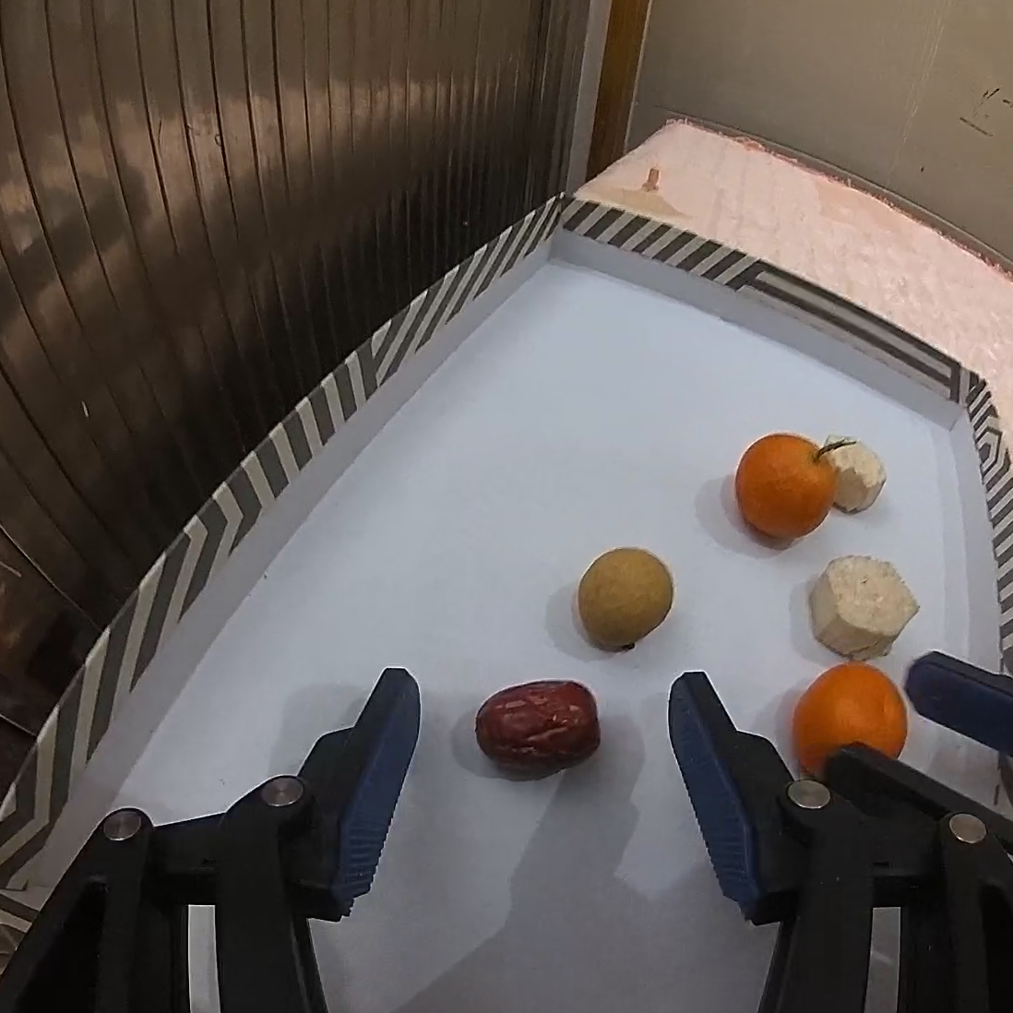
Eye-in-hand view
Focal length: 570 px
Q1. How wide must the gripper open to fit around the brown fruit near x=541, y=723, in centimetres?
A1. about 2.7 centimetres

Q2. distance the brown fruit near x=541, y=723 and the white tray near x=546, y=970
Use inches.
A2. about 2.3 inches

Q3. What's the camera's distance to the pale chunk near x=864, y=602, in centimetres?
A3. about 14.3 centimetres

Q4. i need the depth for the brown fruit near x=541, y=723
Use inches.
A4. about 4.6 inches

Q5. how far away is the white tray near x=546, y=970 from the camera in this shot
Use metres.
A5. about 0.101 metres

